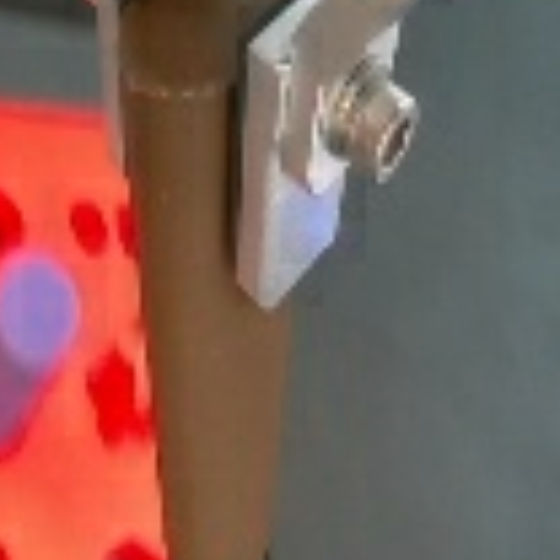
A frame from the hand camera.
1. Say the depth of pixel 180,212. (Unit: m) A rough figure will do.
0.13m
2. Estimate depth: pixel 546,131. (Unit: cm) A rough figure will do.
47cm
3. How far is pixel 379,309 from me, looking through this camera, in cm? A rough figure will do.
48cm
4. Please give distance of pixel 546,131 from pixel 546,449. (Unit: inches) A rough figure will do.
5in
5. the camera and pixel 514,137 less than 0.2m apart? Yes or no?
No
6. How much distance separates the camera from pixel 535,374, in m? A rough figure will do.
0.44m
